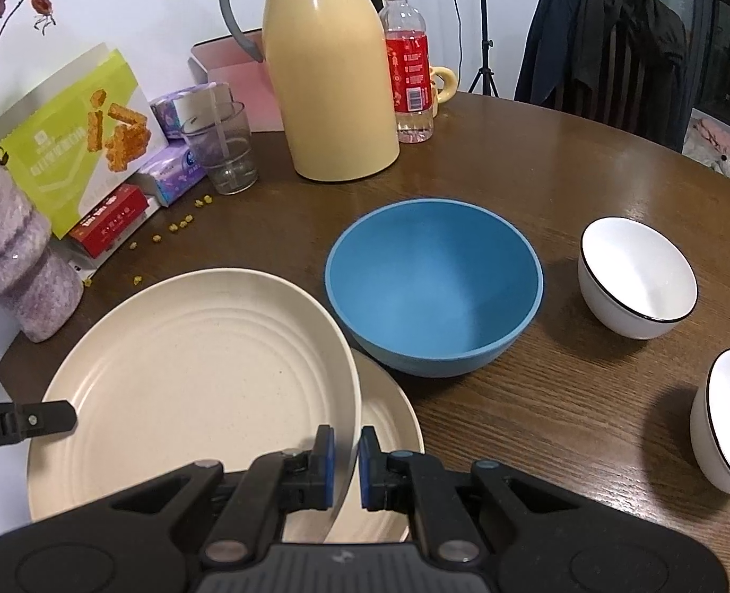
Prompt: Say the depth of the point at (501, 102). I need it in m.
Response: Around 0.62 meters.

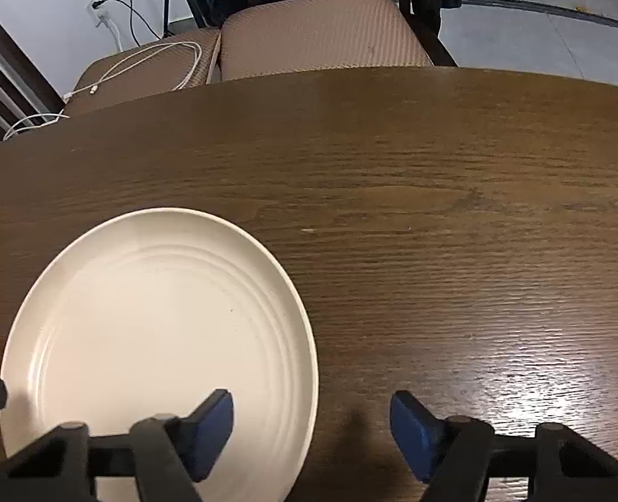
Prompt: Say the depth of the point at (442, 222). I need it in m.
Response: Around 0.24 meters.

